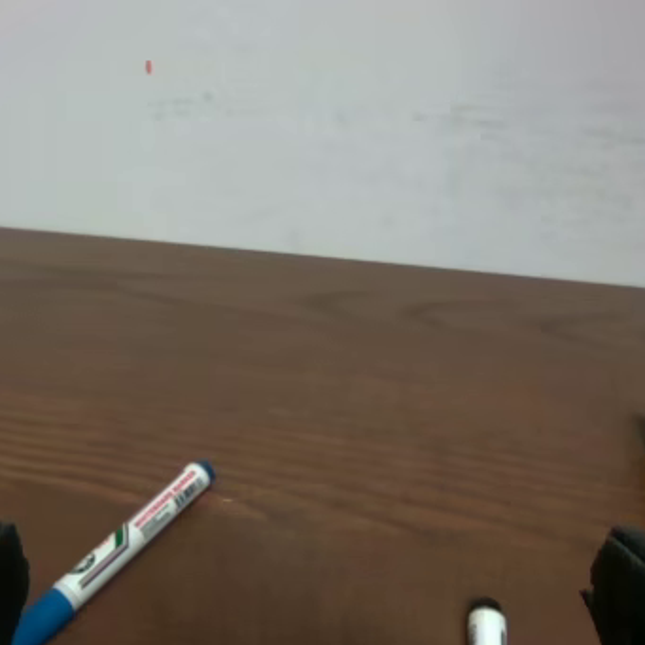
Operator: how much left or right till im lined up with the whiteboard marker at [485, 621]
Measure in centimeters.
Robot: 7.7 centimetres to the right
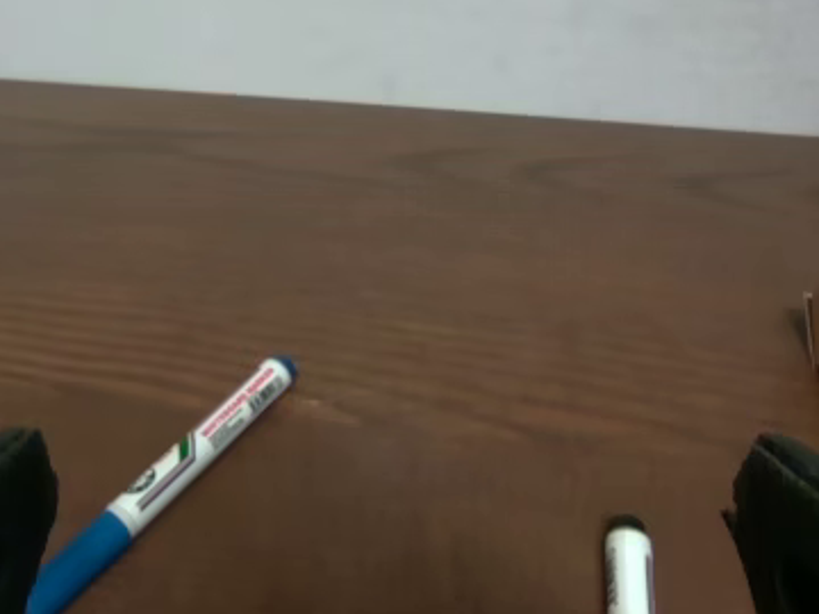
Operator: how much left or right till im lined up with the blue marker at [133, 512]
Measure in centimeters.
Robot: 9.2 centimetres to the left
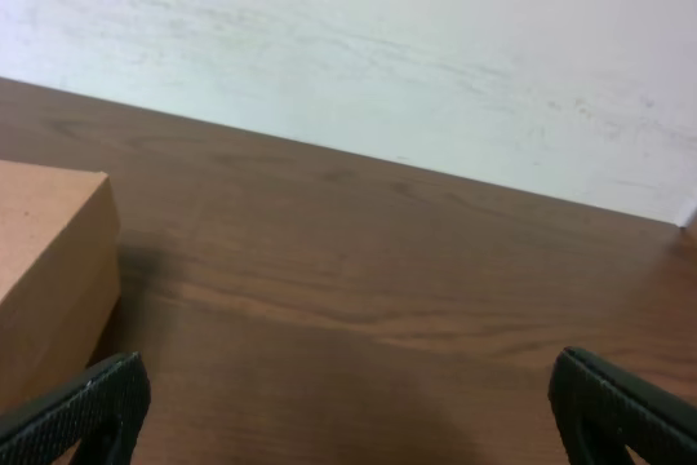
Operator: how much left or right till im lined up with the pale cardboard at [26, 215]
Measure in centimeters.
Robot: 15.4 centimetres to the left
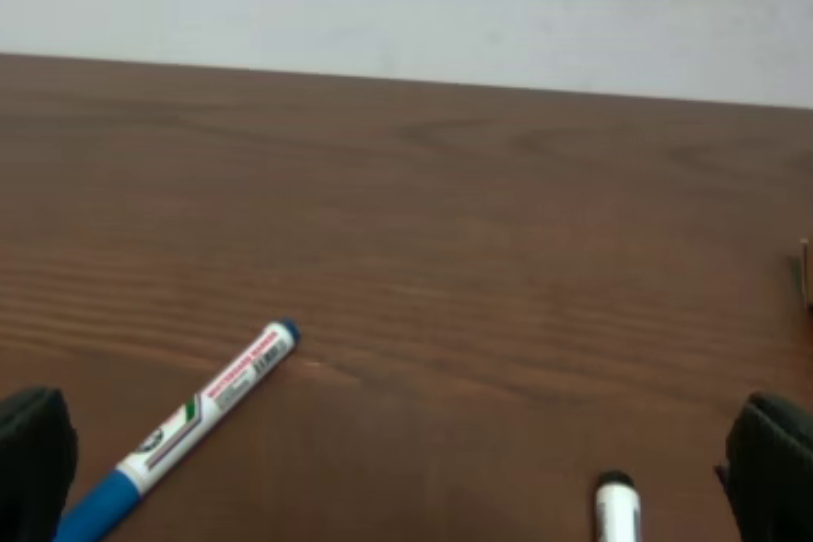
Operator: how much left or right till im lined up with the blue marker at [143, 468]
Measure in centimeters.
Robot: 9.5 centimetres to the left
